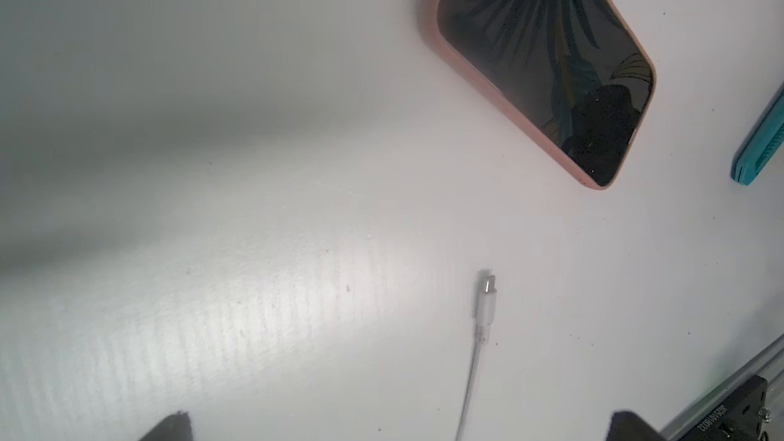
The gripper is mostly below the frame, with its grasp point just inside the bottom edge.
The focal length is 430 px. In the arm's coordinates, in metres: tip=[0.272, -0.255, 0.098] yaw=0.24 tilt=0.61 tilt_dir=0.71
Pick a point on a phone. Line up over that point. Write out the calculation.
Phone: at (524, 23)
Where the gripper would land: (285, 289)
Error right in the picture: about 0.107 m
Error up in the picture: about 0.095 m
Picture right, in the arm's axes = (cos(yaw), sin(yaw)) = (cos(0.24), sin(0.24)) = (0.971, 0.238)
Picture up, in the arm's axes = (-sin(yaw), cos(yaw)) = (-0.238, 0.971)
Move = error right * picture right + error up * picture up = 0.107 * (0.971, 0.238) + 0.095 * (-0.238, 0.971) = (0.081, 0.118) m
Target = tip + move = (0.272, -0.255) + (0.081, 0.118) = (0.353, -0.137) m
Length of the move = sqrt(0.081^2 + 0.118^2) = 0.143 m
Lined up before moving (within 0.02 m)? 0.143 >= 0.02, so no
